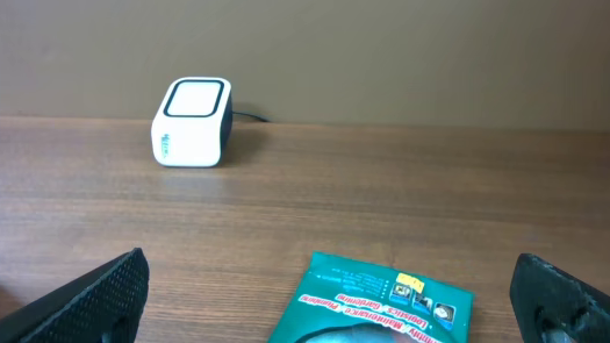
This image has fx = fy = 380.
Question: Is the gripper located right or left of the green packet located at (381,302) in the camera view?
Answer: left

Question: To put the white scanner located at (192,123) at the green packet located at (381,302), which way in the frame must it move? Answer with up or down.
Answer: down

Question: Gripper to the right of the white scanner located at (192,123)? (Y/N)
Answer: Y

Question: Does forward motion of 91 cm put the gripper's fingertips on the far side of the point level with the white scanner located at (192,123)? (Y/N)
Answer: Y

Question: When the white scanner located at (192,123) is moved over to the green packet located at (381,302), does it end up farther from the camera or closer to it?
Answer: closer

